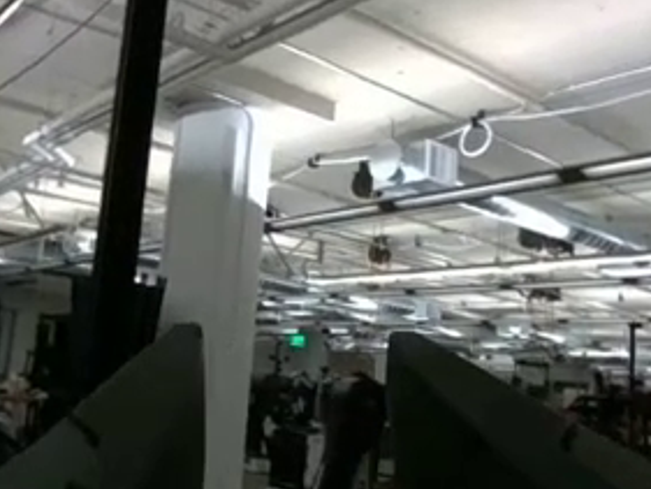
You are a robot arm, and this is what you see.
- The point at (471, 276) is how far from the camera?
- The camera is 5.274 meters from the point at (471, 276).
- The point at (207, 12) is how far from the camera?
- The camera is 3.383 meters from the point at (207, 12).
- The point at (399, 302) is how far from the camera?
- The camera is 5.300 meters from the point at (399, 302).
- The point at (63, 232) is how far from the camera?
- The camera is 4.844 meters from the point at (63, 232).
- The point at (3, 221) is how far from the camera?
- The camera is 4.784 meters from the point at (3, 221).
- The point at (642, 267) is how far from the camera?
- The camera is 5.144 meters from the point at (642, 267).
